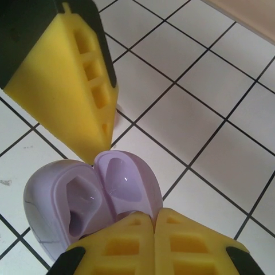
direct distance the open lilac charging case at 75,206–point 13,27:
7.9 cm
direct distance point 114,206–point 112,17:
41.3 cm
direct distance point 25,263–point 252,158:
31.7 cm
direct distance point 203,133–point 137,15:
25.9 cm
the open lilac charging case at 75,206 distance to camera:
8.1 cm
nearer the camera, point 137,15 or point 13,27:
point 13,27
